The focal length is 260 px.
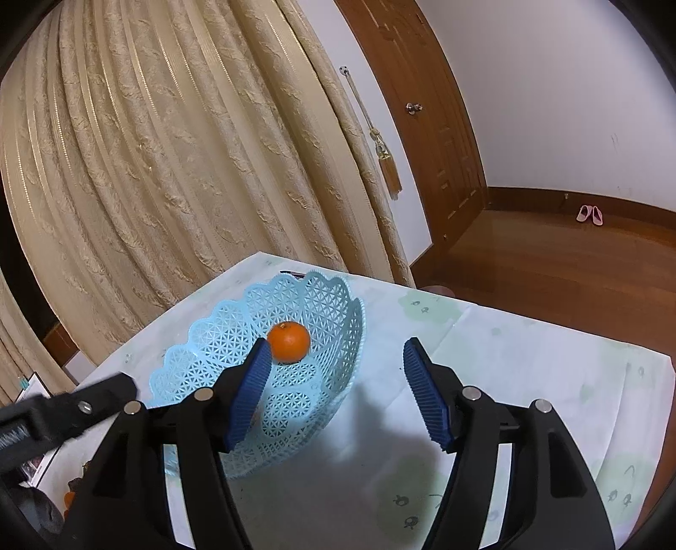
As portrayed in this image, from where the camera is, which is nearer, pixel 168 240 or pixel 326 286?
pixel 326 286

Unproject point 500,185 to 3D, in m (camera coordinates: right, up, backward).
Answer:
(1.397, 0.781, -1.769)

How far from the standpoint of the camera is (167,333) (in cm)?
40.2

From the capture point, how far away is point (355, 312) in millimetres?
183

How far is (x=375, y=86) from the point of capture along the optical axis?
1.030m

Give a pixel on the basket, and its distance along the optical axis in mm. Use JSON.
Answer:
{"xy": [203, 351], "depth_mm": 244}

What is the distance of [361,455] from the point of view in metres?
0.131

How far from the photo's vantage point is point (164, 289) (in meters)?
0.577

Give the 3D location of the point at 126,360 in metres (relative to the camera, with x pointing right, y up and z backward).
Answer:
(-0.418, -0.166, -0.378)

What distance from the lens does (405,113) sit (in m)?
1.179

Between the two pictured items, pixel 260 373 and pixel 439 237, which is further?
pixel 439 237

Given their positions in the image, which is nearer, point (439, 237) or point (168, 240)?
point (168, 240)

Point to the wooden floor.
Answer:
[571,271]

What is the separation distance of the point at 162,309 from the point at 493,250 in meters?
1.753

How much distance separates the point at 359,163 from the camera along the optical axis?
2.784 ft

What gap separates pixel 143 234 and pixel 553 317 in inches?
63.33

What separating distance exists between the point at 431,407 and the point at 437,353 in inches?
4.18

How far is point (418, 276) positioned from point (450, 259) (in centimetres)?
31.8

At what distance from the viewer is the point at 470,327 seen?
18.1 centimetres
